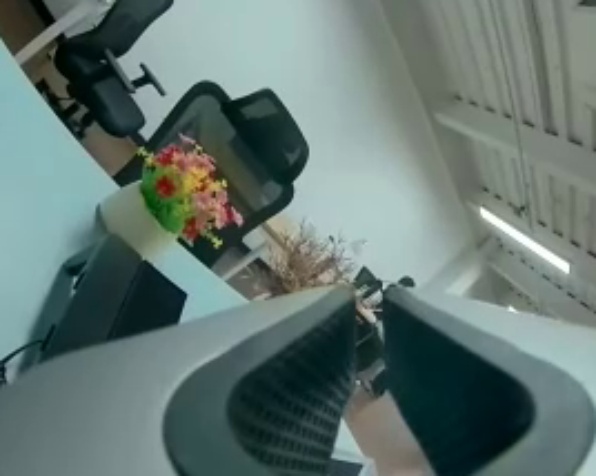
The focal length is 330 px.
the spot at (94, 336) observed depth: 0.35 metres
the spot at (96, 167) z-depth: 0.66 metres
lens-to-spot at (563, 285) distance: 4.45 metres
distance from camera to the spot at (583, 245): 3.59 metres
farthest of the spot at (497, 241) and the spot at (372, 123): the spot at (497, 241)
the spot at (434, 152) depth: 4.25 metres
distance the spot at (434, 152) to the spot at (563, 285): 3.08 metres
